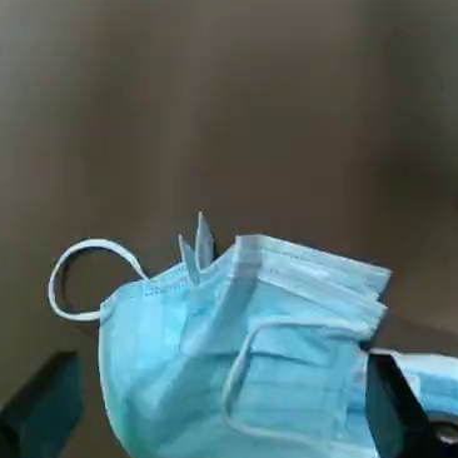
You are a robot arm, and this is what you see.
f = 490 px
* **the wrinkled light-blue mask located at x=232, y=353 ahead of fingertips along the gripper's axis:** 5.5 cm
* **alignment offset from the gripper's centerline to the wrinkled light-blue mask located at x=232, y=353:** 0.2 cm left, then 2.3 cm down
